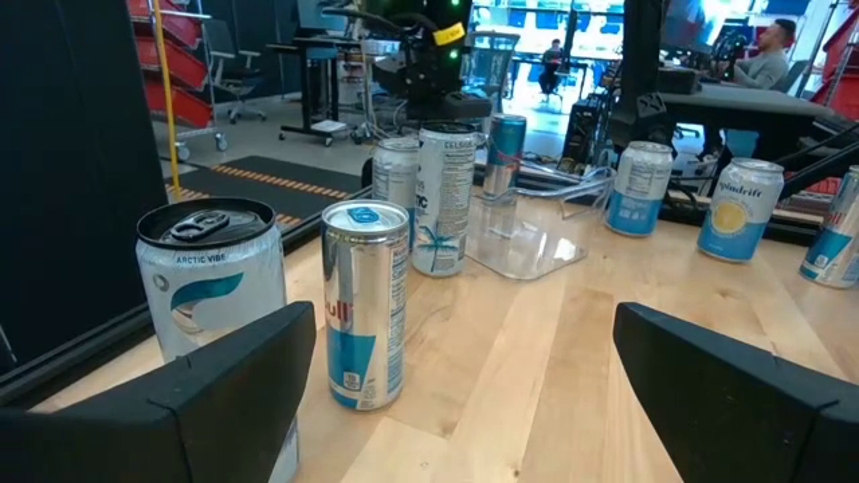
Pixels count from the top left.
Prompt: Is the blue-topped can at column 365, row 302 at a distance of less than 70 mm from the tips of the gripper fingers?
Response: No

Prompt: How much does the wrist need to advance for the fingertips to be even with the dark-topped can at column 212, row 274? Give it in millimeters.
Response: 60 mm

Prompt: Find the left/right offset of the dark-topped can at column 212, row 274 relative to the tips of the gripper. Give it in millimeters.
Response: Left: 97 mm

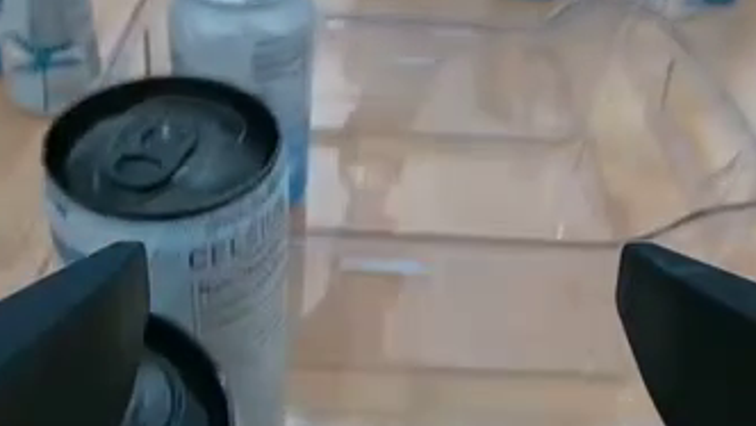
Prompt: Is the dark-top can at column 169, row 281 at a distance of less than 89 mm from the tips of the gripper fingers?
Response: Yes

